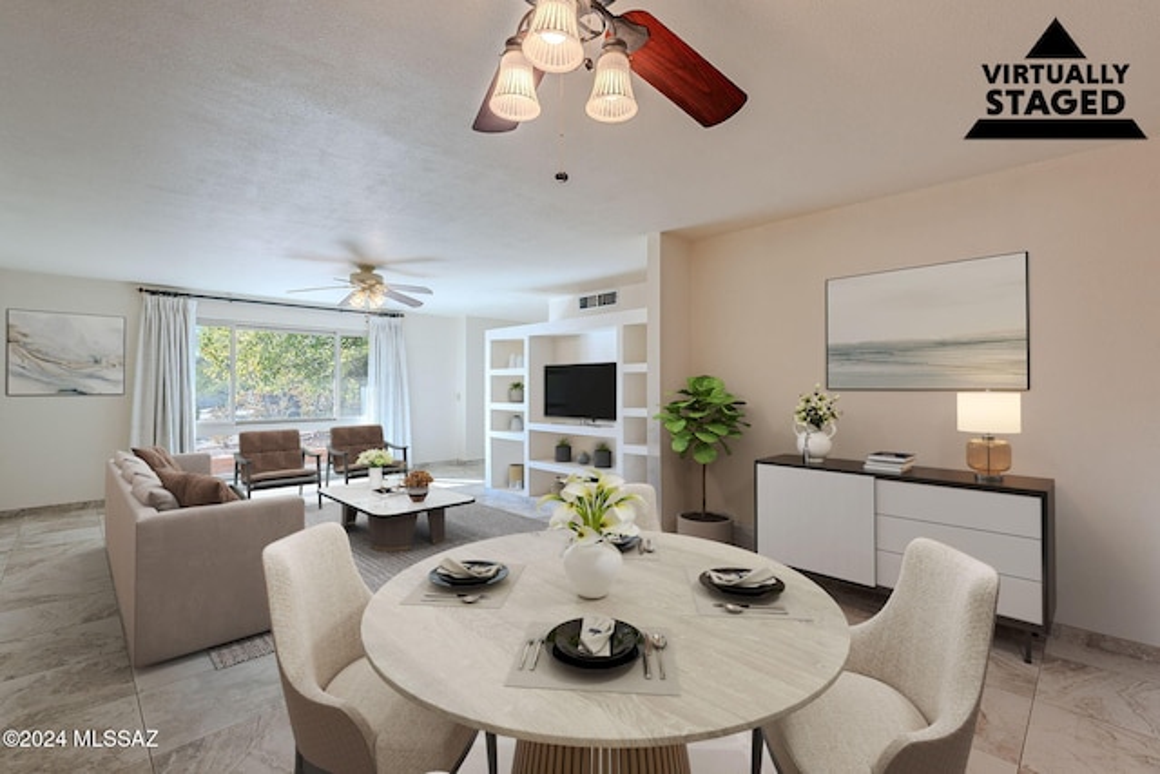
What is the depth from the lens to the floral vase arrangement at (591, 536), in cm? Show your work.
Opposite edges: (590, 472), (590, 599)
Physical span parallel to the image plane ~ 34.9 cm
Span in the image = 599 - 472 = 127 px
Focal length ~ 530 px
Depth = focal length * physical span / span in the image = 530 * 34.9 / 127 = 145.6 cm
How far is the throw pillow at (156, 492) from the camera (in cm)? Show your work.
Opposite edges: (131, 485), (177, 503)
Physical span parallel to the image plane ~ 25.8 cm
Span in the image = sqrt((177 - 131)**2 + (503 - 485)**2) = 49 px
Depth = focal length * physical span / span in the image = 530 * 25.8 / 49 = 279.1 cm
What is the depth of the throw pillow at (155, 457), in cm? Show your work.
Opposite edges: (131, 448), (180, 470)
Physical span parallel to the image plane ~ 41.8 cm
Span in the image = sqrt((180 - 131)**2 + (470 - 448)**2) = 54 px
Depth = focal length * physical span / span in the image = 530 * 41.8 / 54 = 410.3 cm
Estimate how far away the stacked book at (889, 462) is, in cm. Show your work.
Opposite edges: (864, 461), (914, 464)
Physical span parallel to the image plane ~ 28.4 cm
Span in the image = sqrt((914 - 864)**2 + (464 - 461)**2) = 50 px
Depth = focal length * physical span / span in the image = 530 * 28.4 / 50 = 301.0 cm
